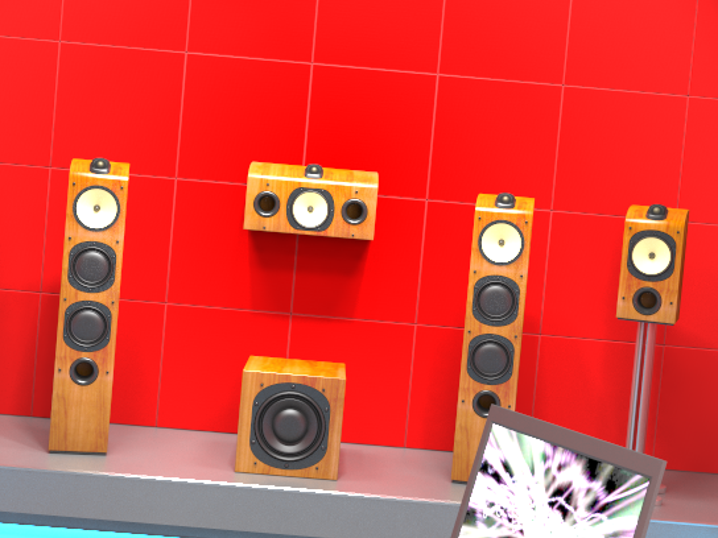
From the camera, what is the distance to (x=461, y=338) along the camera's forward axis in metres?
4.69

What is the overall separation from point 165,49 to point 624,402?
2.31m

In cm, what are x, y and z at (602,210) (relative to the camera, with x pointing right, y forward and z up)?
(97, 467, 23)

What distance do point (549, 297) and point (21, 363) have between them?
2.12 m

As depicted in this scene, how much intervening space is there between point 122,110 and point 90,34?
320 millimetres

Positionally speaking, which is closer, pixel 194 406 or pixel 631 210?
pixel 631 210

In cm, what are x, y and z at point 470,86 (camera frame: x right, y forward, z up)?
(44, 463, 73)

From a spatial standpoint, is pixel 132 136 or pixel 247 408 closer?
pixel 247 408

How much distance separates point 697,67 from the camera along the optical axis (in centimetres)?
464

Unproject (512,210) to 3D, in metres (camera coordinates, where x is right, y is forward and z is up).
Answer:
(0.54, 4.14, 0.21)

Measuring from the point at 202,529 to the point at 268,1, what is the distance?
2.03 metres

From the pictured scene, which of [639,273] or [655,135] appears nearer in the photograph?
[639,273]

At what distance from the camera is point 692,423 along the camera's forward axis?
187 inches

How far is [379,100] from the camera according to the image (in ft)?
15.2

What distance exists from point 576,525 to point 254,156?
3.29m

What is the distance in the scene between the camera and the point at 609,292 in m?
4.69

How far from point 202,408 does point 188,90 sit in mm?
1268

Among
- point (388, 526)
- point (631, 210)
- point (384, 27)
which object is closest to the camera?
point (388, 526)

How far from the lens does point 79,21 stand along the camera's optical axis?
4.57 m

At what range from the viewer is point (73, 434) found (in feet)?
13.6

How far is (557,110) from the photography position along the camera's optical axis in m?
4.64

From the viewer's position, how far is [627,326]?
15.4 feet

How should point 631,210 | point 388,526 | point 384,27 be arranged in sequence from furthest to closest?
1. point 384,27
2. point 631,210
3. point 388,526
